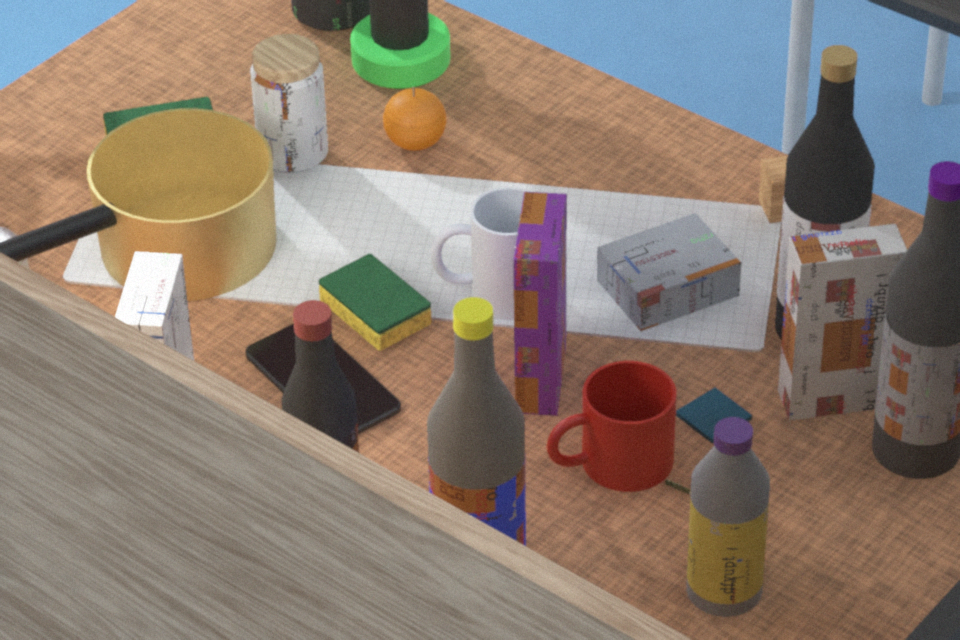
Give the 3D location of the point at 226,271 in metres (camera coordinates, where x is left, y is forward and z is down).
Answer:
(0.232, 2.549, -0.044)

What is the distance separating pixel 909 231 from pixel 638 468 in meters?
0.436

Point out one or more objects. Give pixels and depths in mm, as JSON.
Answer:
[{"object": "pot", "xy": [175, 185], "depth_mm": 2672}, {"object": "box", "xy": [540, 302], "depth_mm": 2353}]

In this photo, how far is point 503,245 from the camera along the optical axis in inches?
97.37

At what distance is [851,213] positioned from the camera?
7.842 ft

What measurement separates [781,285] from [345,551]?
81.7 centimetres

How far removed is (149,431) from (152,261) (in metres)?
0.509

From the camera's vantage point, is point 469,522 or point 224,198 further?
point 224,198

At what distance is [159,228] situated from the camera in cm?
249.9

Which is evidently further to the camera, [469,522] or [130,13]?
[130,13]

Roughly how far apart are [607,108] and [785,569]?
64.6 centimetres

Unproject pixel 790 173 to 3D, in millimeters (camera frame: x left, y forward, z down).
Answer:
(-266, 2389, -125)

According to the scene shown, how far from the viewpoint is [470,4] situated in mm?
4163

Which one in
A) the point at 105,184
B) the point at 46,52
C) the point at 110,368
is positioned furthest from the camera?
the point at 46,52

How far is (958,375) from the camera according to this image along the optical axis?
7.552 feet

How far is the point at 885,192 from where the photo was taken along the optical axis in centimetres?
380.9

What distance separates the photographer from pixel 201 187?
2.676 metres

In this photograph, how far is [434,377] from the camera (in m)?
2.478
